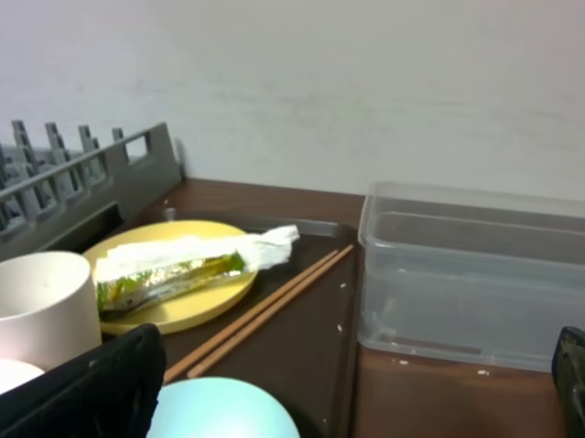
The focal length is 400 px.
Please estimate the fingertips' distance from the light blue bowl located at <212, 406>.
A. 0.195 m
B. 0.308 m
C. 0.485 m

A

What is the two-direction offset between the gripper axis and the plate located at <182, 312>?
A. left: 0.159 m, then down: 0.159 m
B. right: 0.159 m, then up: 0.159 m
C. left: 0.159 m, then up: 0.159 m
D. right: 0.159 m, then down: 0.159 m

A

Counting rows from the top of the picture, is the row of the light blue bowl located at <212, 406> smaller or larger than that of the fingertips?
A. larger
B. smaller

A

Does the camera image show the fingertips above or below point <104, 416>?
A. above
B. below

A

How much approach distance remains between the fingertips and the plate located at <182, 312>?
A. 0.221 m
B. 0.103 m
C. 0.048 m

A

